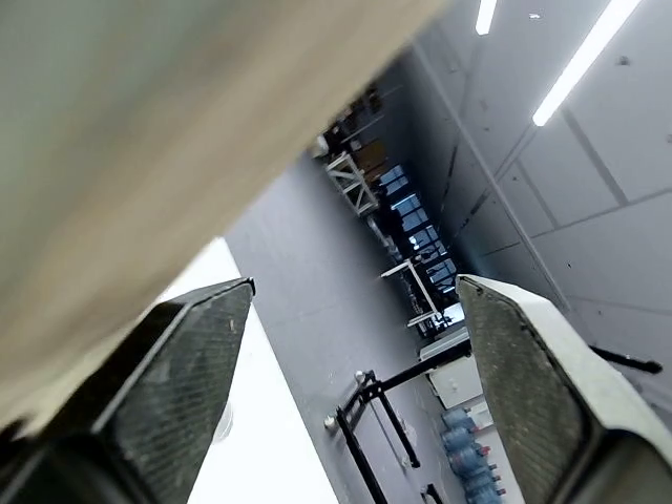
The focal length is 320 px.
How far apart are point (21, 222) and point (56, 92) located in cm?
1.4

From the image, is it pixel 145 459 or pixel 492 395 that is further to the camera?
pixel 492 395

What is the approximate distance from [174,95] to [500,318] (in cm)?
7.5

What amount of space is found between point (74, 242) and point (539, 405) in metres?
0.08

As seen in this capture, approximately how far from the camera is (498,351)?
77 mm

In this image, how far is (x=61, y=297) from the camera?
0.05 meters

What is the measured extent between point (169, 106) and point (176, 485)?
2.75 inches

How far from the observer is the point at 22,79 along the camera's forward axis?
0.03 m

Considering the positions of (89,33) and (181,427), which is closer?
(89,33)

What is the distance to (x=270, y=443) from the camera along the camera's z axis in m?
0.34

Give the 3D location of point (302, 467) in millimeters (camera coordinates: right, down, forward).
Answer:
(-48, 226, 362)

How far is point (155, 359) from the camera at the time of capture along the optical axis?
2.24 inches

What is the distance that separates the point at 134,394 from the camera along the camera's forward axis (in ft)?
0.17

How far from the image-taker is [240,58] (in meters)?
0.03

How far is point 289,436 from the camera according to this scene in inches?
14.43

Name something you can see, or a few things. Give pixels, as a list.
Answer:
- ceiling strip lamps (588, 63)

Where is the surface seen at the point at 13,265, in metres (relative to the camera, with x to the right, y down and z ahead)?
(-0.036, 0.000, 0.034)

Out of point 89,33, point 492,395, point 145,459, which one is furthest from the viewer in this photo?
point 492,395
